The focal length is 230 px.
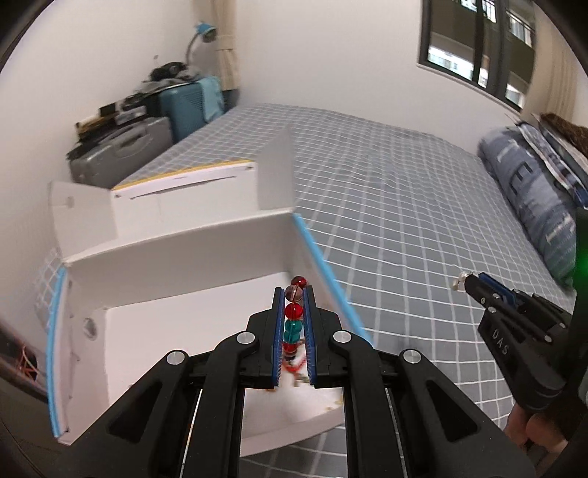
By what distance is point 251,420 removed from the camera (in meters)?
0.203

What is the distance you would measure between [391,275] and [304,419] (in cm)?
27.8

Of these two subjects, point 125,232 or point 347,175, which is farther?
point 347,175

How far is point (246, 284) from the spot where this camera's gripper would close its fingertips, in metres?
0.222

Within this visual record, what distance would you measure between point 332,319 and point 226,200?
429 mm

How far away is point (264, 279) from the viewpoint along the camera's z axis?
0.348 m

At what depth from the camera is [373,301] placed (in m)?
0.331

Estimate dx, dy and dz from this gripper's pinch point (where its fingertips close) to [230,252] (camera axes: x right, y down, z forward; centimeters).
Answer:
(-8.1, -2.1, 15.9)

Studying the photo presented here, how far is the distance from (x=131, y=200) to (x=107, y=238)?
10.3 cm

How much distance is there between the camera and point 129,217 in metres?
0.398

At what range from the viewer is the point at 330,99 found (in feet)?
3.337

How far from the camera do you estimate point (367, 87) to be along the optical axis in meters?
0.913

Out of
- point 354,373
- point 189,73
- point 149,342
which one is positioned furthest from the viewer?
point 189,73

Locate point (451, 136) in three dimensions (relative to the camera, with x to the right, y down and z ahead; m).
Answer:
(0.868, -0.574, 0.906)

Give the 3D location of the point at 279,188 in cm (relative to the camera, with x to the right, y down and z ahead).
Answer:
(-1.9, -8.1, 33.7)

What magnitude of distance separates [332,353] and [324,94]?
4.116ft

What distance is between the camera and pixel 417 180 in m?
0.696

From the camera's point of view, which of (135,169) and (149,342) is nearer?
(149,342)

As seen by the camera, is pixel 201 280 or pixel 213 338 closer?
pixel 213 338

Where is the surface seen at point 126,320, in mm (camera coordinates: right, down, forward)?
(-258, 123, 266)

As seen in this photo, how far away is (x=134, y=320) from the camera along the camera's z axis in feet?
0.885

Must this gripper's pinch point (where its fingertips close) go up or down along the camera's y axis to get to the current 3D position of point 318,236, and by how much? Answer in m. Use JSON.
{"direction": "up", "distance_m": 0.045}

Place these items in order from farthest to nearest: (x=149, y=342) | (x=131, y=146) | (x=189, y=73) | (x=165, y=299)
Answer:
(x=189, y=73) > (x=131, y=146) > (x=165, y=299) > (x=149, y=342)

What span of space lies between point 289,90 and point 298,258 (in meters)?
1.129

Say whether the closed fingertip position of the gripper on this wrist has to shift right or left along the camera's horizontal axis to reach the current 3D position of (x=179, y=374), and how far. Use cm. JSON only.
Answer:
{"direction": "left", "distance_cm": 3.3}

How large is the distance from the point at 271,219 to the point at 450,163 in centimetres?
98.1

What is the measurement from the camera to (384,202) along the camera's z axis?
0.565 metres
